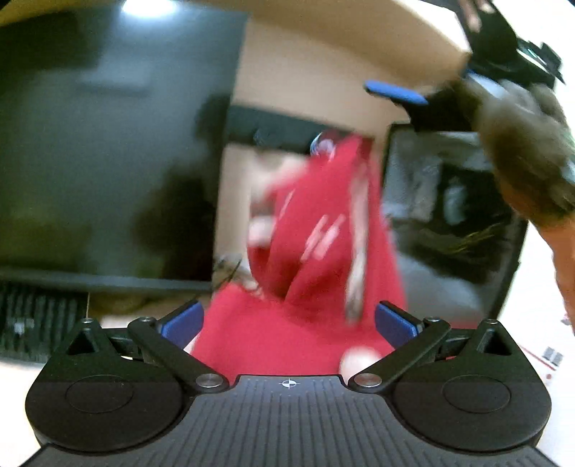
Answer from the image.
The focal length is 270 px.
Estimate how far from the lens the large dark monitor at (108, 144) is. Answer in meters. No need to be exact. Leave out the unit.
0.24

